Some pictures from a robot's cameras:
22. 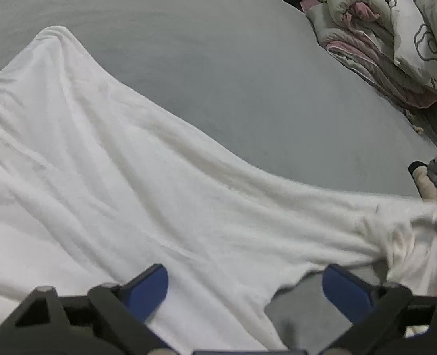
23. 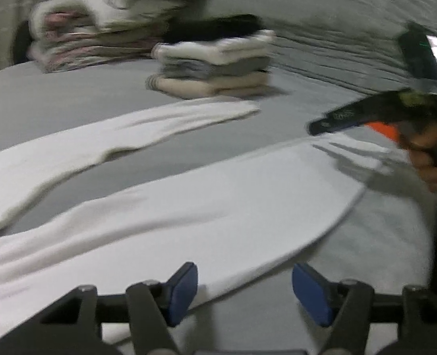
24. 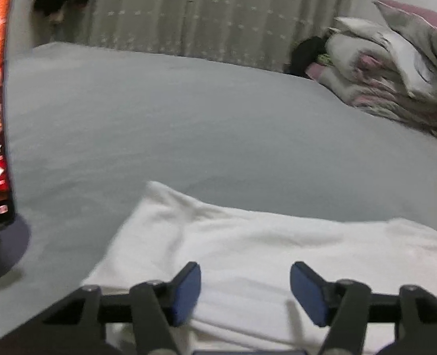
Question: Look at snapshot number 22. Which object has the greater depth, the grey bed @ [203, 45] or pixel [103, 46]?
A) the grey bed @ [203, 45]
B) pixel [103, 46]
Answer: A) the grey bed @ [203, 45]

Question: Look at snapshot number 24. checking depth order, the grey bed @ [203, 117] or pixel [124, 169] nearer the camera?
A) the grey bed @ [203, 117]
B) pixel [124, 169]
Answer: B) pixel [124, 169]

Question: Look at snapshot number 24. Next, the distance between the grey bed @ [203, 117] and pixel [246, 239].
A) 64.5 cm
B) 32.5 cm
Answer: B) 32.5 cm

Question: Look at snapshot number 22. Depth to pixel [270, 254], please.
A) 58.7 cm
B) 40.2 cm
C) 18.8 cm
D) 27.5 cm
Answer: C) 18.8 cm

